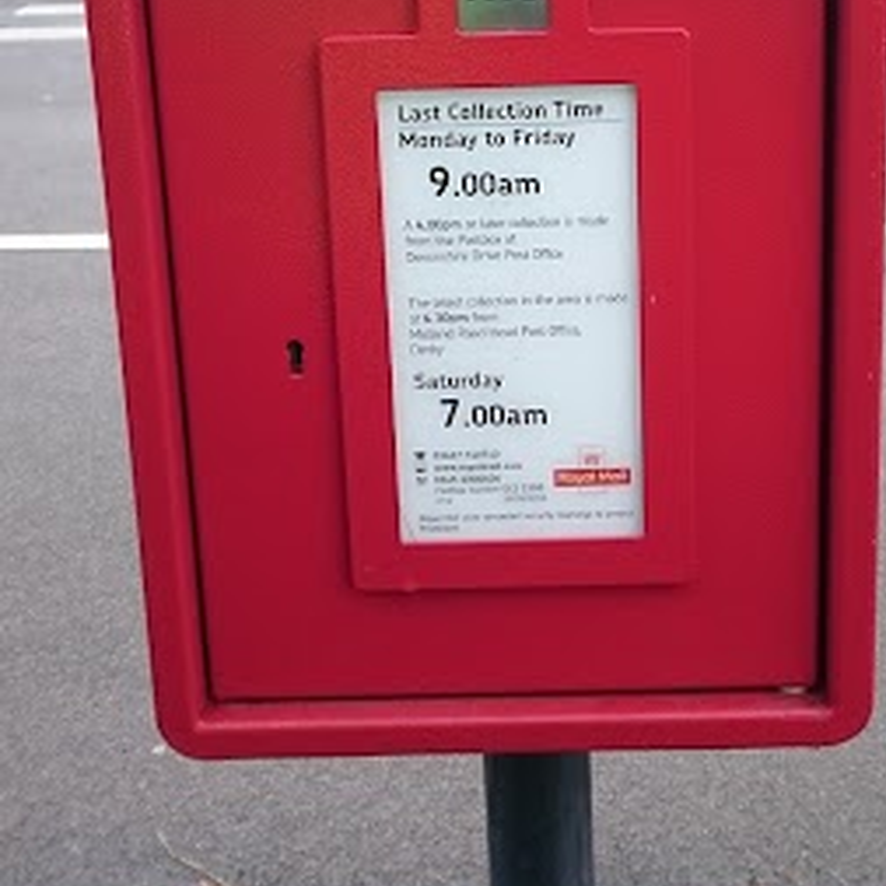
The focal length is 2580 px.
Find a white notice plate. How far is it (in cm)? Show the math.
Position in the image: (513, 313)
Edges: (506, 89), (520, 541)
Size in pixels = sqrt((520 - 506)**2 + (541 - 89)**2) = 452 px
Actual size ~ 15.3 cm
Distance from the camera = focal length * actual size / size in pixels = 2580 * 15.3 / 452 = 87.3 cm
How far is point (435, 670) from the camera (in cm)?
90.5
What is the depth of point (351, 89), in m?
0.85
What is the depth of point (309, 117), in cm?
85.3
